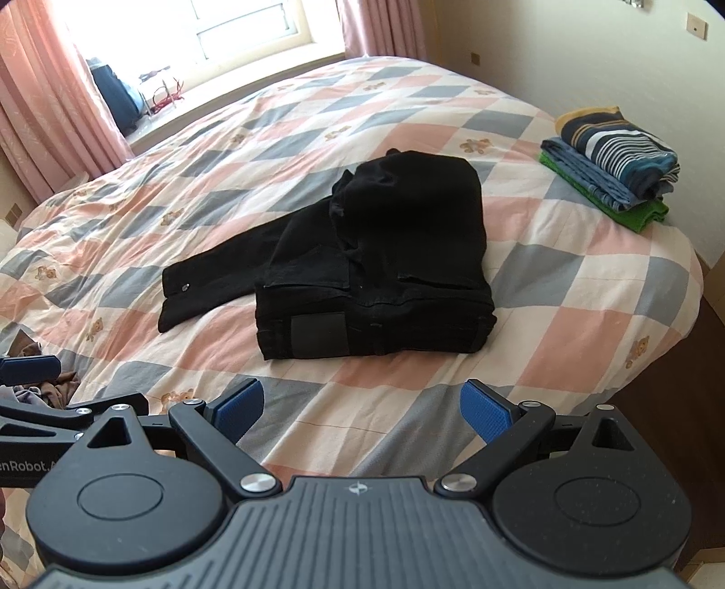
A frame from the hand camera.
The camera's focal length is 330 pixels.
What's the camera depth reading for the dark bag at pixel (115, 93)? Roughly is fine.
~145 cm
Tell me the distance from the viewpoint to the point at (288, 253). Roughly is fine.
~55 cm
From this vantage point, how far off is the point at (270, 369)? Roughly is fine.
~45 cm
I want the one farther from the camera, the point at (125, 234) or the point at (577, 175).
The point at (125, 234)
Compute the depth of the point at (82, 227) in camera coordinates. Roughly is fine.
~83 cm
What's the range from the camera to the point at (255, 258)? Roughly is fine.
~60 cm
